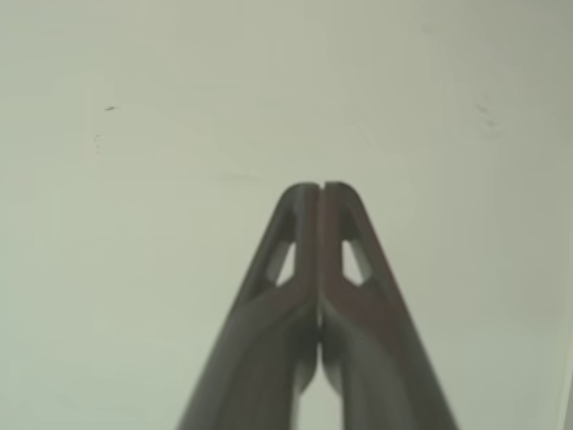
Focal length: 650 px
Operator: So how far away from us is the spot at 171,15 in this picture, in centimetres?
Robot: 59.4 centimetres.
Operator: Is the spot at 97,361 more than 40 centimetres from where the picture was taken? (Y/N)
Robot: Y.
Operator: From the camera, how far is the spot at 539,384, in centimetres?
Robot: 82.9 centimetres.
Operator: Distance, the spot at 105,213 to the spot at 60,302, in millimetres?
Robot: 126 millimetres.
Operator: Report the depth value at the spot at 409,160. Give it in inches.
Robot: 26.4 inches.
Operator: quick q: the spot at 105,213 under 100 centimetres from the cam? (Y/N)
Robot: Y.
